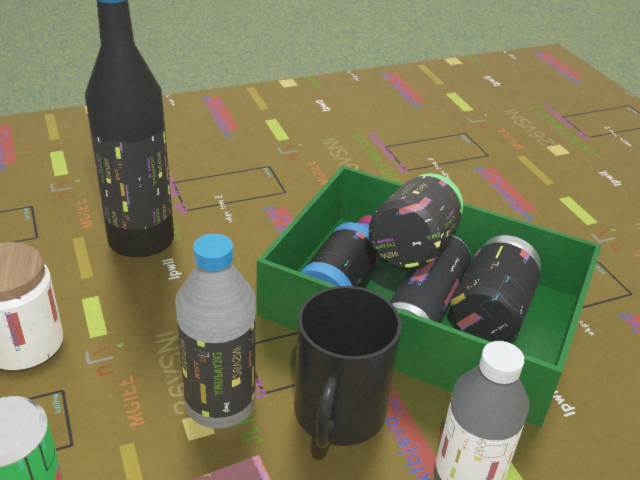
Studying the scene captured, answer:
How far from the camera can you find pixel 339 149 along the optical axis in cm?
105.0

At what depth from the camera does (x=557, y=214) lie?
0.954 meters

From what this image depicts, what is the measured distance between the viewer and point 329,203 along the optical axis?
2.837 feet

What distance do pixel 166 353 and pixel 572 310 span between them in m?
0.431

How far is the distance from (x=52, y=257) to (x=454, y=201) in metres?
0.446

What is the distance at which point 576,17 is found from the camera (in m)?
3.963

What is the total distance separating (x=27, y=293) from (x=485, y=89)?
819 mm

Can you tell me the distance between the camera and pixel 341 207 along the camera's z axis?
0.909 meters

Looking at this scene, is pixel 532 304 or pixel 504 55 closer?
pixel 532 304

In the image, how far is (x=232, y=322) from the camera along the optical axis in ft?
1.947

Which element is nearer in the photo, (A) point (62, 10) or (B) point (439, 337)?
(B) point (439, 337)

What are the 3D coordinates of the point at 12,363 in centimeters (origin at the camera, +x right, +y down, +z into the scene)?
(-28.5, 11.4, 69.6)

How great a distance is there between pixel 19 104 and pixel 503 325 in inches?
104.69

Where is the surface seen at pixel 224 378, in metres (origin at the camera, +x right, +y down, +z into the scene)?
(-0.080, 0.116, 0.629)

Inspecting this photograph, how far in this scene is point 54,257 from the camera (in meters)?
0.839

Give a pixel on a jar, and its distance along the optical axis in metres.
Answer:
(497, 289), 0.722 metres

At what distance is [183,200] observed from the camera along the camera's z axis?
0.936 m

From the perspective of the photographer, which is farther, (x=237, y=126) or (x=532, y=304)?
(x=237, y=126)
